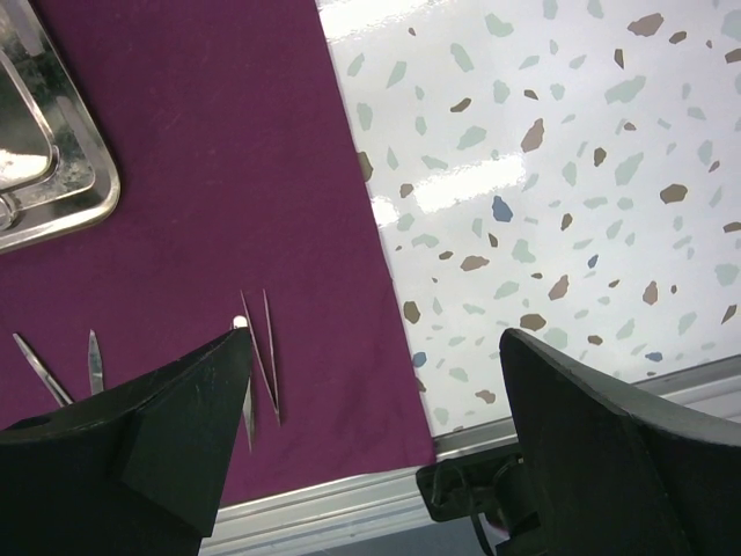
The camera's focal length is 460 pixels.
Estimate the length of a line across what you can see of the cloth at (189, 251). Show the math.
True size ≈ 26.7 cm
Edge pixels: (14, 251), (381, 251)
Size in pixels = 381 - 14 = 367 px
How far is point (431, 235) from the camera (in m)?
0.333
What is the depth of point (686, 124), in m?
0.303
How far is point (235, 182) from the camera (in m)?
0.310
